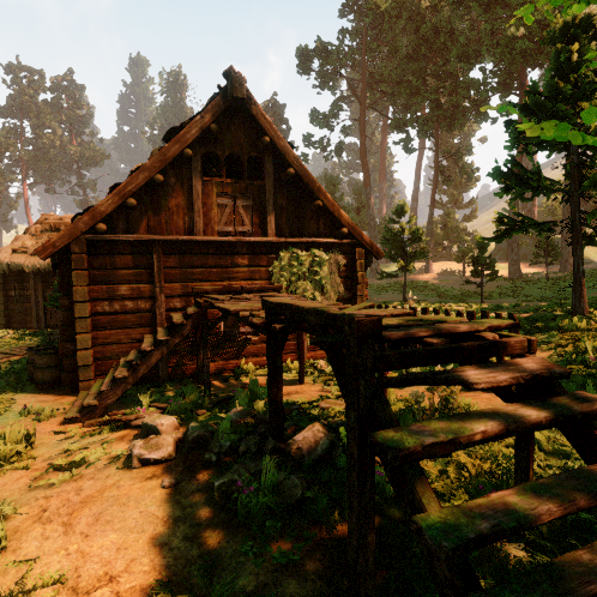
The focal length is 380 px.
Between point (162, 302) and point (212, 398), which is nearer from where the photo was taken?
point (212, 398)

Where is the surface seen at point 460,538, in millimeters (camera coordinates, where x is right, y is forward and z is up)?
(724, 1693, -1072)

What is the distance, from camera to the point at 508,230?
12.7 meters

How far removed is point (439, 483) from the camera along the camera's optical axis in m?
3.64

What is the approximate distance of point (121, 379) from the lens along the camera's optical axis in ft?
24.3

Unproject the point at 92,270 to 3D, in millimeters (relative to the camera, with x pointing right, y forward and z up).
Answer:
(-4909, 9209, 670)

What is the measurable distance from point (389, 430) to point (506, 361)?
1.27 m

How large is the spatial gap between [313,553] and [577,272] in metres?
11.8

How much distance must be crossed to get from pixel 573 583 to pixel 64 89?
280 ft

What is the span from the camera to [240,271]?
10679mm

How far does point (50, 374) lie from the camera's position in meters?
9.45

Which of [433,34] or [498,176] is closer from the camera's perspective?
[498,176]

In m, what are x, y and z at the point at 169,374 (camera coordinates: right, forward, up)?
(-3.37, 10.03, -1.99)

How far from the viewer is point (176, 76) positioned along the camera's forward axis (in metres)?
78.2

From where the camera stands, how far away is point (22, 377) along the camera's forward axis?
1053cm

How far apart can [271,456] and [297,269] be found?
7.42 m

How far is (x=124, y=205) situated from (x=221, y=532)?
28.0 ft

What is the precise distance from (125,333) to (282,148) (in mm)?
6490

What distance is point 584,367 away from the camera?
7739 mm

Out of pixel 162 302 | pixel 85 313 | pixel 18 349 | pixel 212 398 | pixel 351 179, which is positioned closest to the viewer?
pixel 212 398

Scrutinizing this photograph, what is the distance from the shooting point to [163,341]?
766 centimetres

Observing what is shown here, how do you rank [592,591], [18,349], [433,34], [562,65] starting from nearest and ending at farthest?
[592,591]
[562,65]
[18,349]
[433,34]

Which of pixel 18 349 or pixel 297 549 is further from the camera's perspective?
pixel 18 349
